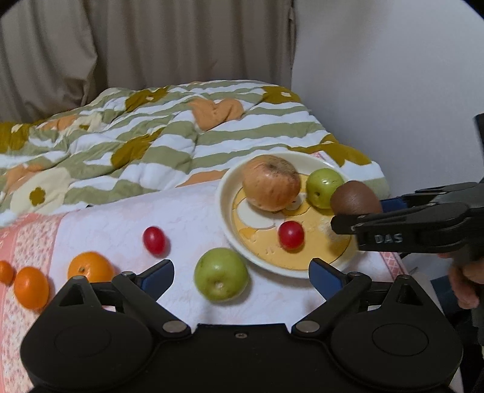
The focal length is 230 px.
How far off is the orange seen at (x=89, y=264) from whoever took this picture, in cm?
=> Its depth is about 19.2 cm.
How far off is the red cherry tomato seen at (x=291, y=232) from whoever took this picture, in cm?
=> Its depth is about 24.7 cm.
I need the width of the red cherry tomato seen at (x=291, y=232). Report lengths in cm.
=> I'd estimate 2.9 cm.
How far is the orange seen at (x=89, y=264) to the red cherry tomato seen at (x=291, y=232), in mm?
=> About 223 mm.
